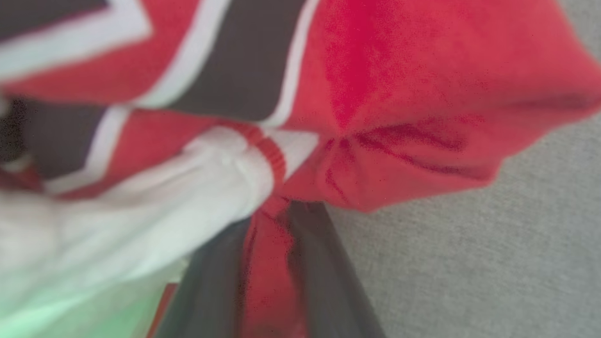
point [442, 333] distance from lens	0.110 metres
point [458, 215] observed depth	0.107 metres
point [585, 169] z distance from camera	0.112 metres
point [484, 239] range from camera	0.109 metres
3D dist point [585, 169] to point [442, 333]	0.076 metres
